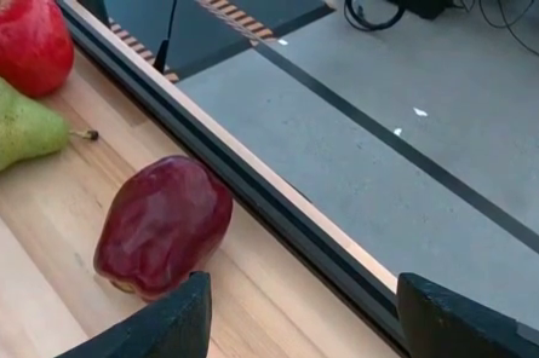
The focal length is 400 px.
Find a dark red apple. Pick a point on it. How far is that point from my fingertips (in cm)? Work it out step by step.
Where the fingertips would meet: at (312, 286), depth ~ 10.9 cm
Dark red apple: at (161, 224), depth ~ 21.0 cm
Ahead = object depth - fingertip depth = 21.0 - 10.9 = 10.1 cm
Right of the fingertips ~ -7.0 cm
Down from the fingertips ~ -1.6 cm
Total distance = sqrt(ahead**2 + right**2 + down**2) = sqrt(10.1**2 + (-7.0)**2 + (-1.6)**2) = 12.4 cm
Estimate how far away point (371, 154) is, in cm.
147.1
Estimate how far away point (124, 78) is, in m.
0.34
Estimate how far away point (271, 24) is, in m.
1.88
